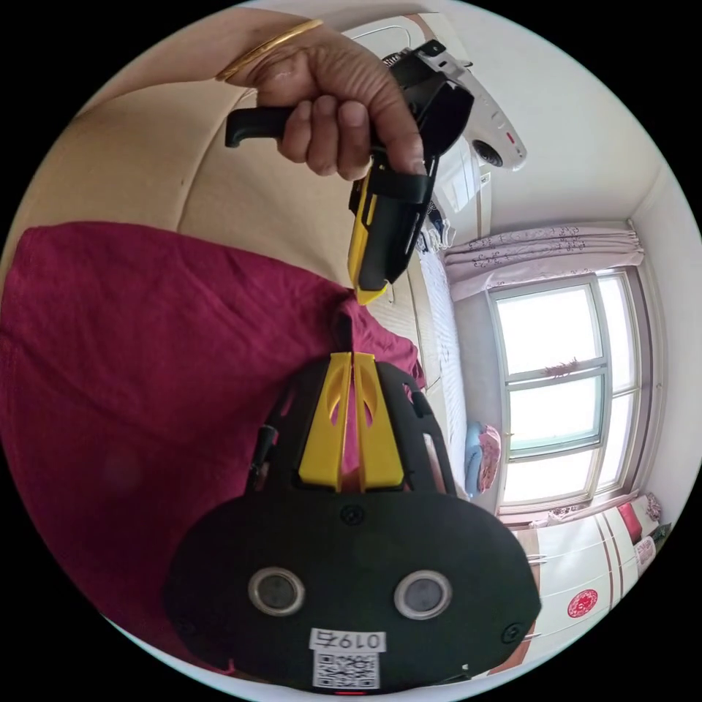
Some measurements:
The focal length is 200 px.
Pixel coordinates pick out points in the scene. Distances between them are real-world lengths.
- pixel (423, 261) / pixel (245, 433) distance: 146.1 cm.
- distance from pixel (233, 476) to pixel (359, 324): 26.0 cm.
- est. distance pixel (433, 356) to pixel (198, 441): 93.2 cm.
- pixel (233, 476) vs pixel (433, 356) closest: Pixel (233, 476).
- pixel (423, 261) camera distance: 128.3 cm.
- closer to camera (pixel (245, 433) vs pixel (529, 406)): Pixel (245, 433).
- pixel (359, 324) camera range: 31.9 cm.
